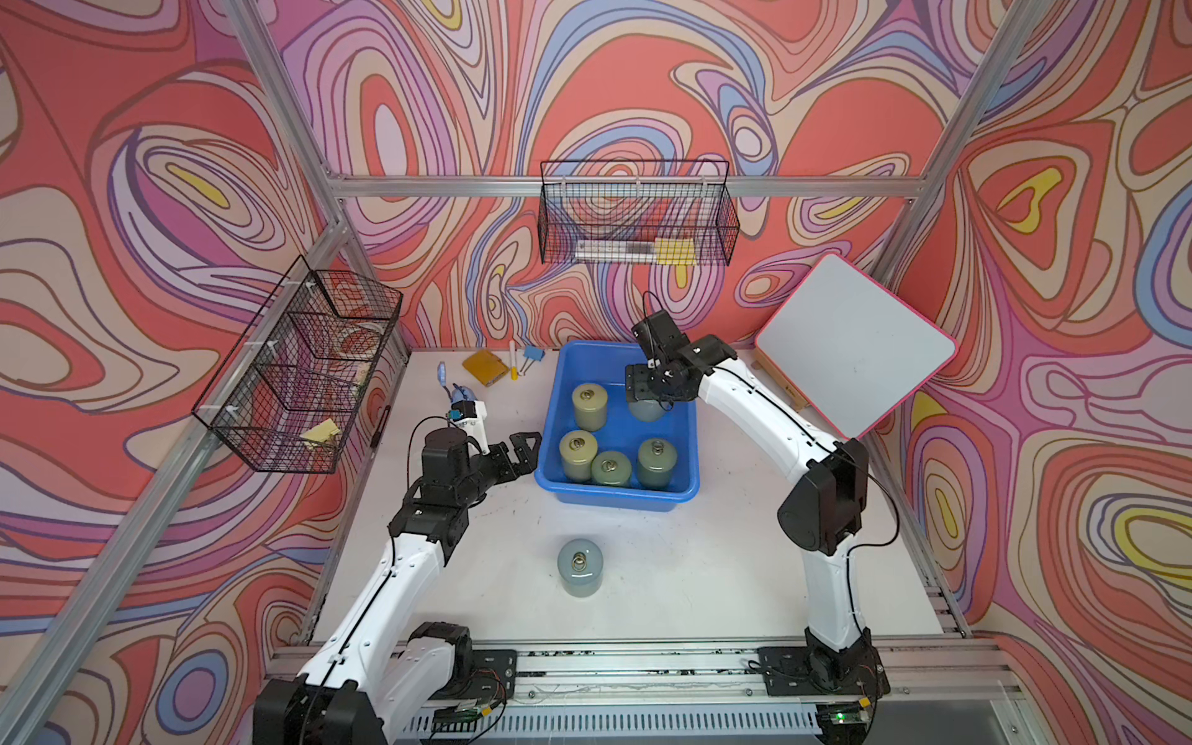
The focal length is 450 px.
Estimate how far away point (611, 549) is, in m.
0.890
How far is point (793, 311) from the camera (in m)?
1.108
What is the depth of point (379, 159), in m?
0.886
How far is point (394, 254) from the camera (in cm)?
103.6
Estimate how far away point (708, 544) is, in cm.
89.5
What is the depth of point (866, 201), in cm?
96.0
